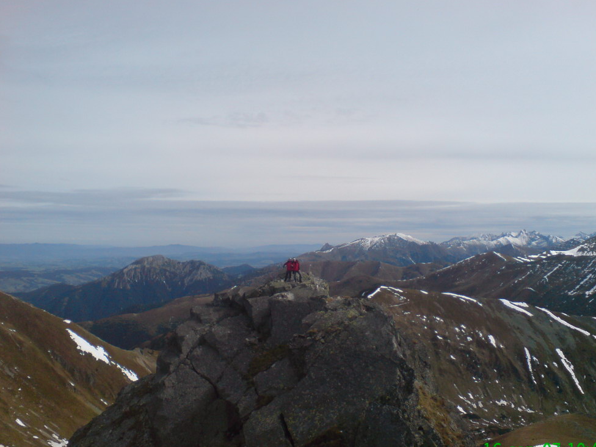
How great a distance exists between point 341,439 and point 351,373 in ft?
11.0

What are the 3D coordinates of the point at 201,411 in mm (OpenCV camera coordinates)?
(-5884, 11641, 22970)

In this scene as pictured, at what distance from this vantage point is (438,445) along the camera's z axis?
706 inches

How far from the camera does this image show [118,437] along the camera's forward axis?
82.3 ft

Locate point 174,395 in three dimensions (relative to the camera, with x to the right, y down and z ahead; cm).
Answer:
(-773, 1090, 2348)

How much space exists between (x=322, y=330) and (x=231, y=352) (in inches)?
266

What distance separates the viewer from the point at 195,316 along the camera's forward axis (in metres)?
33.8

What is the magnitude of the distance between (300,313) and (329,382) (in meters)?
7.30

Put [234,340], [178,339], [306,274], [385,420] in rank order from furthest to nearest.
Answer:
[306,274] → [178,339] → [234,340] → [385,420]

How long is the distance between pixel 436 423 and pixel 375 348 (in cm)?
470

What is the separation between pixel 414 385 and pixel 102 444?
21003 mm

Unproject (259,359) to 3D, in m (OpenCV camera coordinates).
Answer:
(-2.50, 8.97, 24.29)

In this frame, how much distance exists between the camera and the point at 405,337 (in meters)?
26.6

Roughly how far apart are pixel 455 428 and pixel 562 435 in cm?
7280

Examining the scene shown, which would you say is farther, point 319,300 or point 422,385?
point 319,300

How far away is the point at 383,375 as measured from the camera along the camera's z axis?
1983 centimetres

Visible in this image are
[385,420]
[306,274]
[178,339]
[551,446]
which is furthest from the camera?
[551,446]

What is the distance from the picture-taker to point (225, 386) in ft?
76.8

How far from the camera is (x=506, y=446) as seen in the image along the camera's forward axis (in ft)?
203

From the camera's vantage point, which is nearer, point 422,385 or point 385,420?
point 385,420

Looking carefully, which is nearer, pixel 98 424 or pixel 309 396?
pixel 309 396

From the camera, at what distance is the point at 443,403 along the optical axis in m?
22.6

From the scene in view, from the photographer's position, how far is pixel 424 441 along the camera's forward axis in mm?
17831
